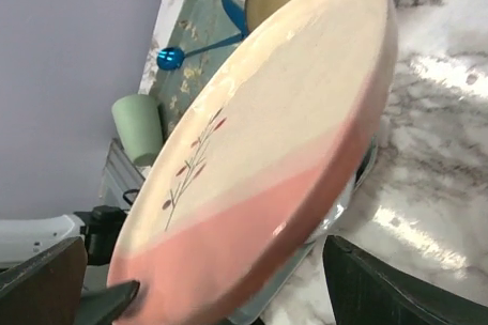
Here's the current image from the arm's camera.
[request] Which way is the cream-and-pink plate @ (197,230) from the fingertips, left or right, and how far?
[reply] 0.2 inches to the left.
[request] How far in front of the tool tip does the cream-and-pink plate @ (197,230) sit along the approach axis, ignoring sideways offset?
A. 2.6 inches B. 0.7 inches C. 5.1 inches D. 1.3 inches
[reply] D. 1.3 inches
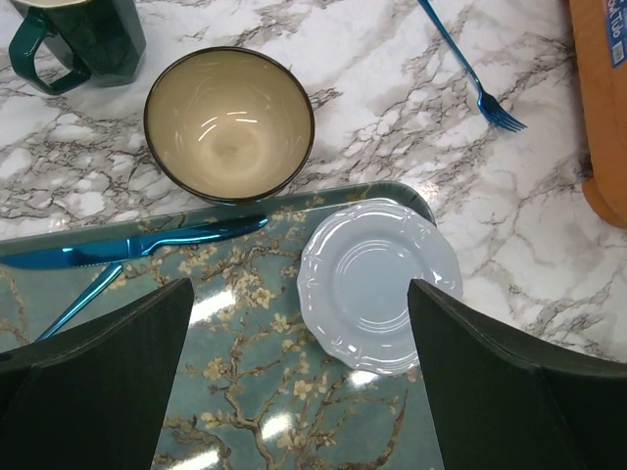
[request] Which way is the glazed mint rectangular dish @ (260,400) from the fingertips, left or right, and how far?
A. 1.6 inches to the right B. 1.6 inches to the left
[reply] B. 1.6 inches to the left
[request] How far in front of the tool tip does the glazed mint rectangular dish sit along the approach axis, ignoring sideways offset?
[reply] 0.7 inches.
